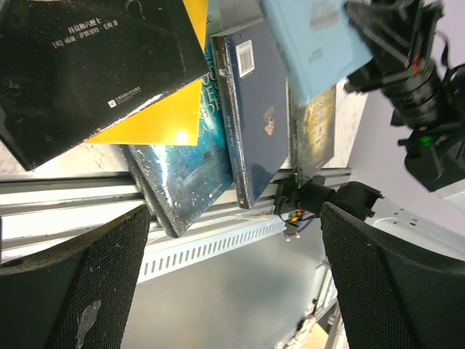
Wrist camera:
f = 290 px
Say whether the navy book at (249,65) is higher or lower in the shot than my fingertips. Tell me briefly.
The navy book at (249,65) is higher in the shot.
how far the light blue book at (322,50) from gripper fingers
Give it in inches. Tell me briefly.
Distance is 5.6 in.
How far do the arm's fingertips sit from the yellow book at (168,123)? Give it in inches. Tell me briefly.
5.0 in from the fingertips.
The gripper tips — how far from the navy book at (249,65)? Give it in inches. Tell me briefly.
My estimate: 8.6 in.
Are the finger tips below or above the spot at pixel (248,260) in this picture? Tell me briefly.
In the picture, the finger tips are above the spot at pixel (248,260).
